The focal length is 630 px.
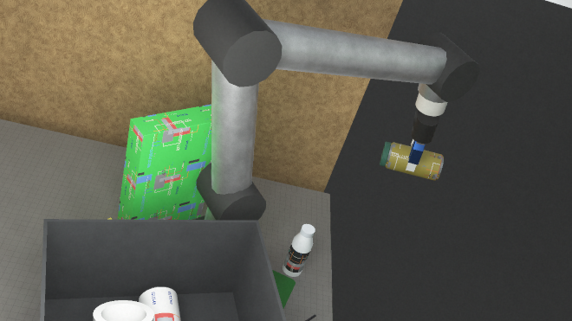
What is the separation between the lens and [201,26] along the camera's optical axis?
104.2 centimetres

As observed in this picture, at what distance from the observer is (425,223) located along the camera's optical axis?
275.4cm

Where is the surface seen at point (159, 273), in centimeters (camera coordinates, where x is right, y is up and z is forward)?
(-24.9, -22.3, 123.7)

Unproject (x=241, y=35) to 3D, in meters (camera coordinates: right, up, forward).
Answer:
(-0.068, 0.194, 0.981)

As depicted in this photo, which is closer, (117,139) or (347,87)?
(347,87)

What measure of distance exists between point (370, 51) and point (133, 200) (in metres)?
0.566

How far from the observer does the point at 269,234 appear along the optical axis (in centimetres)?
150.1

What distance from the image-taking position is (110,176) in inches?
59.45

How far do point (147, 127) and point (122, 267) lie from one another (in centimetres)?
27.2

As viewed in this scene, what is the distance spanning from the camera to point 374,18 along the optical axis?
1471mm

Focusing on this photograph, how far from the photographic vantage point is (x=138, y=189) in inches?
50.77

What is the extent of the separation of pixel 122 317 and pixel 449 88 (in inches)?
32.23

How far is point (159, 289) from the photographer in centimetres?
120.2

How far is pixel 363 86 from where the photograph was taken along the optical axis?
1588 mm

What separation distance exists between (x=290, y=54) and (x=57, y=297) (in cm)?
64.1

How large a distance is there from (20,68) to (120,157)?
33.5 cm

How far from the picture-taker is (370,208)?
273.2 cm

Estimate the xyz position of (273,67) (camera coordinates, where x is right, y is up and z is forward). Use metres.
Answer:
(-0.021, 0.155, 1.056)

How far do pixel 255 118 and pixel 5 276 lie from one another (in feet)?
1.889
